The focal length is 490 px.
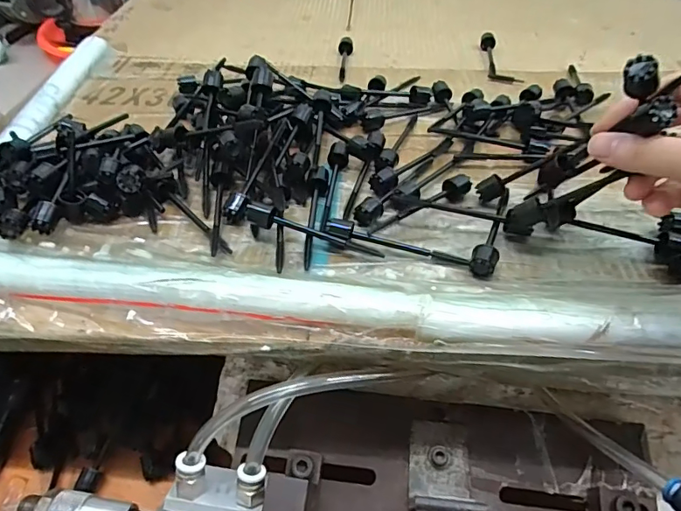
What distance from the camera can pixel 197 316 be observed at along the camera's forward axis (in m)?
0.259

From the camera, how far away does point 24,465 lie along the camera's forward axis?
0.347m

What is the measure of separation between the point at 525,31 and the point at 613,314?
0.436 metres

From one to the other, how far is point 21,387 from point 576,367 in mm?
410

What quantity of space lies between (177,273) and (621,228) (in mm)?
273

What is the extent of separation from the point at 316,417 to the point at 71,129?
0.259 meters

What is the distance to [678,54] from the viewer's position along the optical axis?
0.509 metres

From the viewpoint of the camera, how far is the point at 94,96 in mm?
441

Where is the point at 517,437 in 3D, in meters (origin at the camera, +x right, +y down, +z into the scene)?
(0.109, 0.111, 0.304)

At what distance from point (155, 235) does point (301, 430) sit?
6.02 inches

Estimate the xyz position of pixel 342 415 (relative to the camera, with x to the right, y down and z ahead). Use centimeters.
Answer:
(0.1, 10.2, 31.5)

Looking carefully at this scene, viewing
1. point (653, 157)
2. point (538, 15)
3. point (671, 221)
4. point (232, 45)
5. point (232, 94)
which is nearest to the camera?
point (653, 157)

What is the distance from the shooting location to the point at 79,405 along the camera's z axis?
368 millimetres

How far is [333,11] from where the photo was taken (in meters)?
0.614

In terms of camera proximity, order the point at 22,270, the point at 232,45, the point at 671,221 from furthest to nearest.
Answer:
the point at 232,45
the point at 671,221
the point at 22,270

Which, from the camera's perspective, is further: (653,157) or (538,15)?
(538,15)

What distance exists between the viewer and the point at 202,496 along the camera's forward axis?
0.246 meters

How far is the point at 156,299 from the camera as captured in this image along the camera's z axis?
262 millimetres

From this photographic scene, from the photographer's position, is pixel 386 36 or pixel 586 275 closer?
pixel 586 275

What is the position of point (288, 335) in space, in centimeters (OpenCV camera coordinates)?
(-2.7, 4.2, 25.7)

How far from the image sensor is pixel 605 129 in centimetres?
26.5

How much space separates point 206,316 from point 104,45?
38.4 cm

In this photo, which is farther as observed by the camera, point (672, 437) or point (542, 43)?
point (542, 43)
